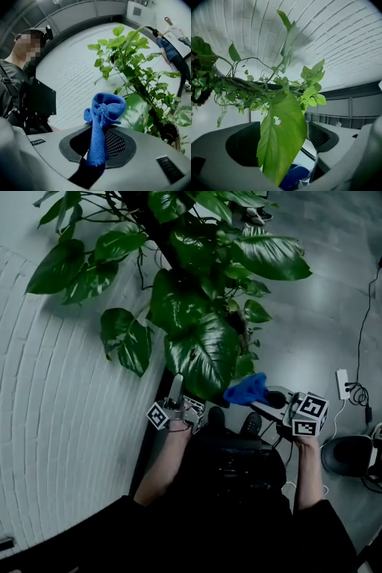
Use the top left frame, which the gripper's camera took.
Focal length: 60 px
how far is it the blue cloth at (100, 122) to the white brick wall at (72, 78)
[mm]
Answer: around 1072 millimetres
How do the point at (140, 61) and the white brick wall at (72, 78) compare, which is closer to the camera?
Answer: the point at (140, 61)
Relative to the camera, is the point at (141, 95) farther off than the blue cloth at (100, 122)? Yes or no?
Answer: yes
